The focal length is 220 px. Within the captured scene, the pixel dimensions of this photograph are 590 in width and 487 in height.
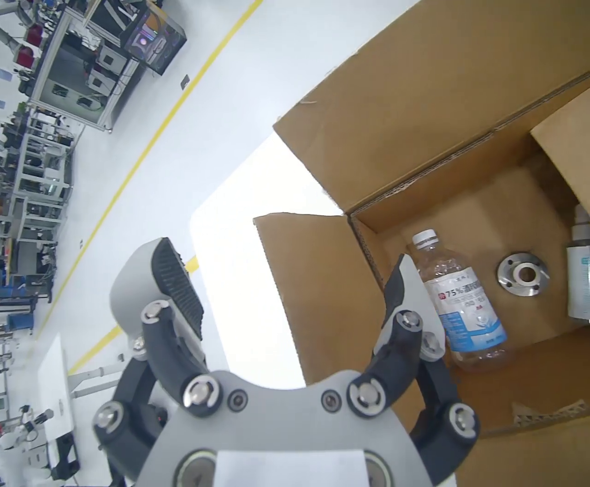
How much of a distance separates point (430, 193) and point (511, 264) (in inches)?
5.19

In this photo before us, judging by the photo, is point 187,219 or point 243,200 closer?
point 243,200

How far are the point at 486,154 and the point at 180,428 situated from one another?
32.4 centimetres

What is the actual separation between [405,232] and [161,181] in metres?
2.167

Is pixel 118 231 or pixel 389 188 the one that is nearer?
pixel 389 188

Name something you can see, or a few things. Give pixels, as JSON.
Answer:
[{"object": "white container", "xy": [578, 277]}]

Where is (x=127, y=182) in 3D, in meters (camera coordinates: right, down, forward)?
(-1.726, -0.693, 2.323)

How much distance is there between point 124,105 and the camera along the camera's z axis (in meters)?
2.643

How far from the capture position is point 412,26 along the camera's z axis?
145mm

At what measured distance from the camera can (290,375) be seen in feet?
1.455

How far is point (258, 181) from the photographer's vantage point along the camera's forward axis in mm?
507

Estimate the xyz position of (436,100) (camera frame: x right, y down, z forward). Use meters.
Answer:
(0.126, -0.122, 0.176)

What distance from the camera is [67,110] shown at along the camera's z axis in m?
2.446

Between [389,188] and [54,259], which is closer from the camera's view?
[389,188]

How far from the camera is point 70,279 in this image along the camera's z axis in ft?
10.298

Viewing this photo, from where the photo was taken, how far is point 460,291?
255mm

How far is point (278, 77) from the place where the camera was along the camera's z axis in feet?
4.403

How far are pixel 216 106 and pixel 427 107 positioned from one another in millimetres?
1852
